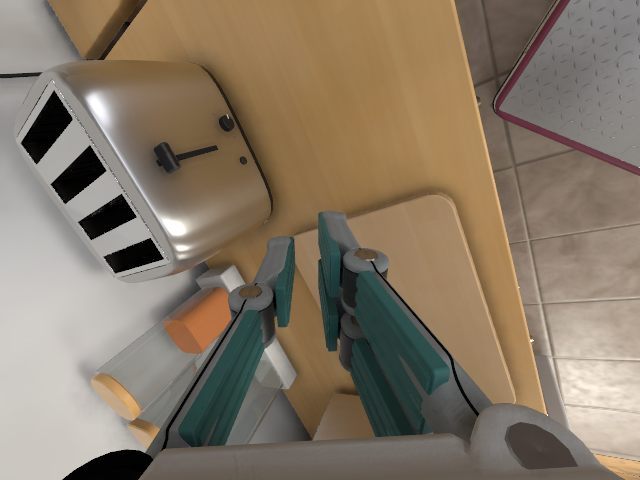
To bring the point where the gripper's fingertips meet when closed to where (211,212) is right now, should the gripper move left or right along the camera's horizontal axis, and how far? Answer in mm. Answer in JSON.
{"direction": "left", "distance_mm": 147}

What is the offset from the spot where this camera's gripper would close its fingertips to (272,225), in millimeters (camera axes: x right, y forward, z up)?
(-88, 421, 42)

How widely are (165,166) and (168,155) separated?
0.63 inches

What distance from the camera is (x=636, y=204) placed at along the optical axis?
38.93 inches

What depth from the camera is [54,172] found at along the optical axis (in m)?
0.384

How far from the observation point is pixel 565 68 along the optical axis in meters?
0.744

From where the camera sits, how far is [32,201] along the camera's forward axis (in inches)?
18.68

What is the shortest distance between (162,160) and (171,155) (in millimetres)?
14

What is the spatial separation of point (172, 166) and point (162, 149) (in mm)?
21

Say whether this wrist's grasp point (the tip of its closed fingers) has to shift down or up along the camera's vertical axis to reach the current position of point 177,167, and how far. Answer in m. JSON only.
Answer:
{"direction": "up", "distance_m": 0.100}

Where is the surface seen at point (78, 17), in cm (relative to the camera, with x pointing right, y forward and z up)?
(-45.2, 51.8, 41.6)

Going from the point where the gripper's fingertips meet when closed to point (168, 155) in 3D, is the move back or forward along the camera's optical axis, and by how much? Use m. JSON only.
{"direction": "forward", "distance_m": 0.195}

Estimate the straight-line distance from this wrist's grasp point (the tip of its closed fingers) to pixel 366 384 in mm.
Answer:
58

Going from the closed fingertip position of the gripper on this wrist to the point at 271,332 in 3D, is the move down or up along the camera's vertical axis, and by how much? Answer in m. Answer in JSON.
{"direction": "down", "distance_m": 0.019}

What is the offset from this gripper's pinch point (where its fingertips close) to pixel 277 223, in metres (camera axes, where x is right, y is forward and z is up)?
(-0.077, 0.413, 0.045)

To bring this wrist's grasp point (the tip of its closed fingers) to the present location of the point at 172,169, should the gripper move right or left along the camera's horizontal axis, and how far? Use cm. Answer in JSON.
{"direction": "left", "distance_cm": 17.0}

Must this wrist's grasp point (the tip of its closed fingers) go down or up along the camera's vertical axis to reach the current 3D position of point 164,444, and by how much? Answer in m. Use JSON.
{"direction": "down", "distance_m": 0.026}

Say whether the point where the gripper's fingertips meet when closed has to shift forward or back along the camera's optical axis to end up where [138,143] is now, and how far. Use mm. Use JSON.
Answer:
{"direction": "forward", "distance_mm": 197}

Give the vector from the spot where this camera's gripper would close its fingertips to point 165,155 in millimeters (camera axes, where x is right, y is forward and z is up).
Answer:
(-175, 195, 112)

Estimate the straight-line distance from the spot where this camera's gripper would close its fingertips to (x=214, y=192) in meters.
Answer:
0.318
